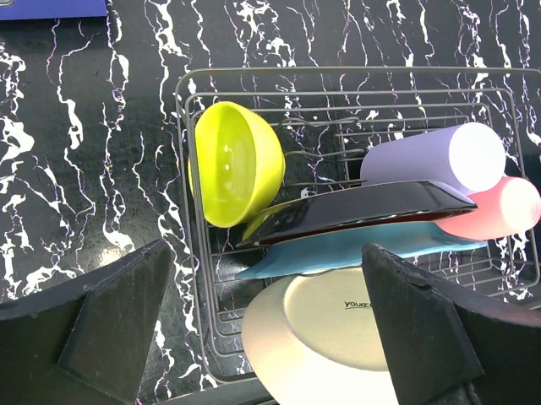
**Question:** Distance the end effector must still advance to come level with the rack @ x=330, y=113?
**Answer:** 27.7 centimetres

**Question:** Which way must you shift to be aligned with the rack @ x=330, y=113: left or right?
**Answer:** right

